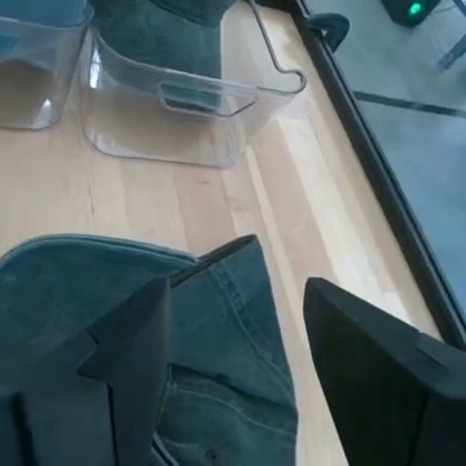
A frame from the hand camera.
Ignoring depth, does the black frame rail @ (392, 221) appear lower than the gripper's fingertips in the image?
No.
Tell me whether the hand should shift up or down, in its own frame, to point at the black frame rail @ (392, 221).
Down.
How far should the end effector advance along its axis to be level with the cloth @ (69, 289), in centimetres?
12.8 cm.
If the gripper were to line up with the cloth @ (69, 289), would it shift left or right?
Left.
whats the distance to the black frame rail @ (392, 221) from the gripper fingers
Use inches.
15.6 in.
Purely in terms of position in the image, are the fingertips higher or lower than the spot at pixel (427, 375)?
Higher.
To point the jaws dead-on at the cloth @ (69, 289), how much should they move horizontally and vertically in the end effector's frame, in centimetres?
8.7 cm to the left; 6.3 cm down.
